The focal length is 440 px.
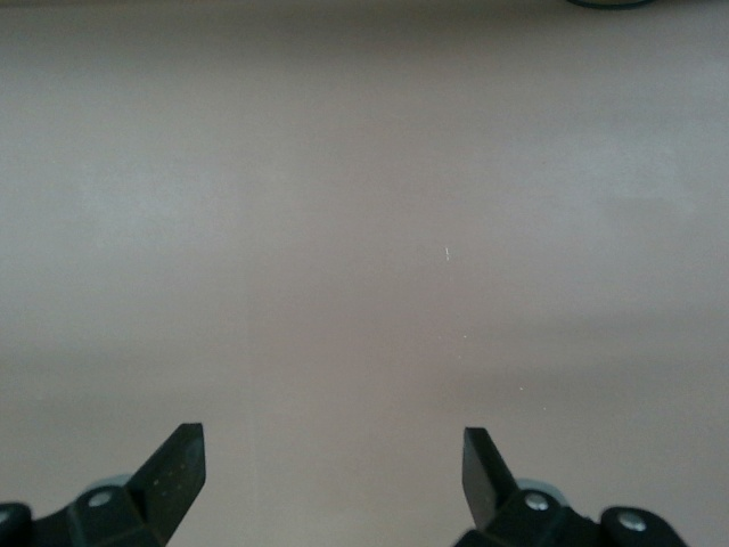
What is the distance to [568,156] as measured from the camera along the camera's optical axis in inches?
21.58

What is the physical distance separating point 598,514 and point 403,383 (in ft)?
1.040

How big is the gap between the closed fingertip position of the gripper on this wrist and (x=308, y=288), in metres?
0.405

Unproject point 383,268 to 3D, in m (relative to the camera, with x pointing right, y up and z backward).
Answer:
(0.020, 0.009, -0.559)

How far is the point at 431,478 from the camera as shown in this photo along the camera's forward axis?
0.580m

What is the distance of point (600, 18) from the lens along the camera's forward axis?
0.535 meters

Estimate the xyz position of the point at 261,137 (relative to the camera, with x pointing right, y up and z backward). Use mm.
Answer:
(-132, 172, -547)

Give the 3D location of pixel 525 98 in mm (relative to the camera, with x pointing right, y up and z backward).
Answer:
(196, 219, -543)

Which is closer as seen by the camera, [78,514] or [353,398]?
[78,514]

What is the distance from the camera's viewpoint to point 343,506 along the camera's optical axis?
0.584 metres

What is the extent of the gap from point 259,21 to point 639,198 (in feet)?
1.716

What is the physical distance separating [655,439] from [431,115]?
513 millimetres

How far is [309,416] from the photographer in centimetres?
57.4

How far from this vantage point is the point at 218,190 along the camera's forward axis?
552 millimetres

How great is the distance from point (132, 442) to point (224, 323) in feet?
0.672

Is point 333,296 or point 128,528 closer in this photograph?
point 128,528

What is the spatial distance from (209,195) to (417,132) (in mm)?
272

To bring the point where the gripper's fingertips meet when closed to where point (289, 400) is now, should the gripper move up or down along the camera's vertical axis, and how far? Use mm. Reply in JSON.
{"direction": "down", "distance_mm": 103}

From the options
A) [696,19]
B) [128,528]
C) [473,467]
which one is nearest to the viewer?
[128,528]

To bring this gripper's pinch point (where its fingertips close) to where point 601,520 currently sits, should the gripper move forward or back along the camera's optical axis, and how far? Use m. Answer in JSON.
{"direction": "back", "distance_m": 0.066}

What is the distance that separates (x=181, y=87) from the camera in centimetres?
54.2

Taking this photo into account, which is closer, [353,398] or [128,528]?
[128,528]

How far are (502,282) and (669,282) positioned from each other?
21.4cm

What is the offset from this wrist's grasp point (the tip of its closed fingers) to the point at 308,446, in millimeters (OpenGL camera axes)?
(-67, -165, -414)

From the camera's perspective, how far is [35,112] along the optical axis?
0.545 m

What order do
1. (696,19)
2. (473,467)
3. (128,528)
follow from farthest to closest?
1. (696,19)
2. (473,467)
3. (128,528)

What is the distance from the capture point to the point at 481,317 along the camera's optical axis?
564 mm
